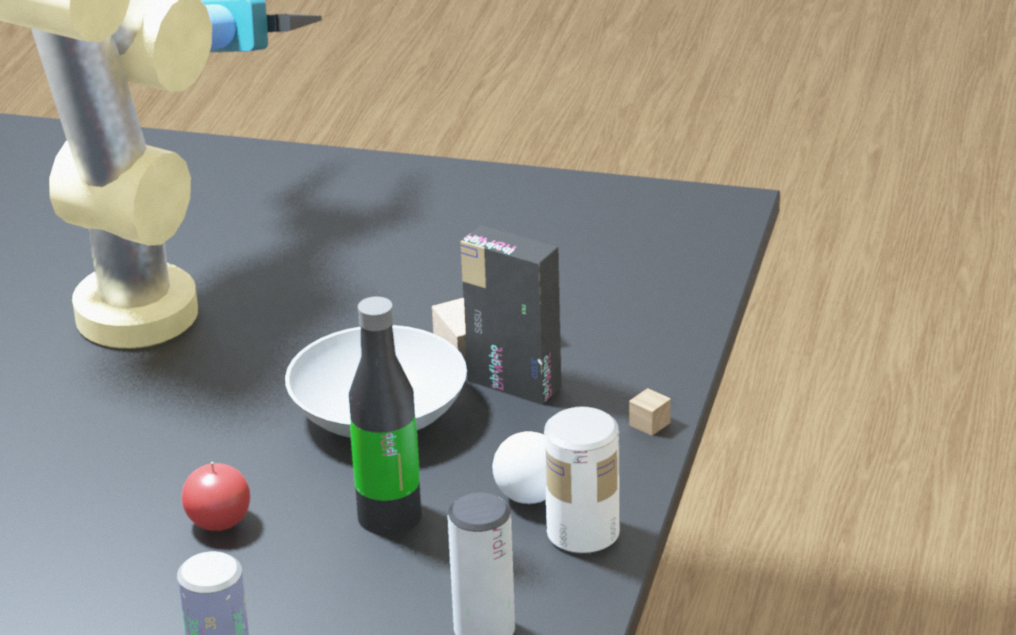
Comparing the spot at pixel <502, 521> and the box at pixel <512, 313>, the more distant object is the box at pixel <512, 313>.
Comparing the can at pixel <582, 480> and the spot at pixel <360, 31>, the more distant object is the spot at pixel <360, 31>.
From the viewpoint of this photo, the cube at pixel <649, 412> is 2.42 m away.
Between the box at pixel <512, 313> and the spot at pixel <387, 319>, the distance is 0.26 m.
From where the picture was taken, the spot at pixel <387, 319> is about 2.21 m away.
